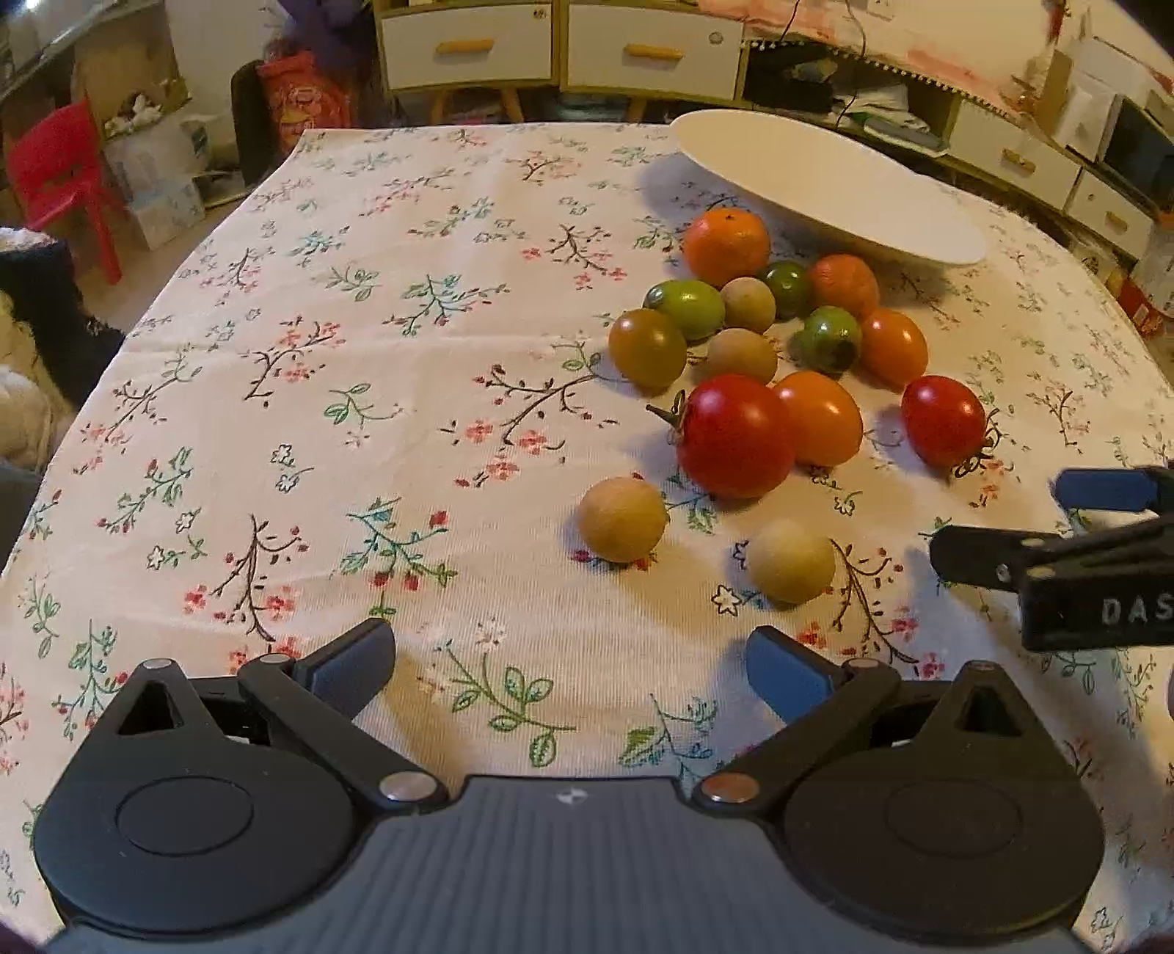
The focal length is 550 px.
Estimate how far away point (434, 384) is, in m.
0.21
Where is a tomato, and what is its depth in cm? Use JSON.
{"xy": [943, 415], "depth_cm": 17.0}
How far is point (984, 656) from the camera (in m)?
0.14
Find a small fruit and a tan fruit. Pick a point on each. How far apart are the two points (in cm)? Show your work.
Small fruit: pixel (621, 518), depth ~ 15.2 cm
Tan fruit: pixel (789, 561), depth ~ 14.9 cm
Gap in the image plane ~ 5.0 cm
Depth gap = 15.2 - 14.9 = 0.3 cm
Straight-line distance = sqrt(gap in the image plane**2 + depth gap**2) = sqrt(5.0**2 + 0.3**2) = 5.0 cm
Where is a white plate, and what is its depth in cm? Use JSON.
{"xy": [800, 166], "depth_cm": 31.6}
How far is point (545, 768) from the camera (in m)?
0.13
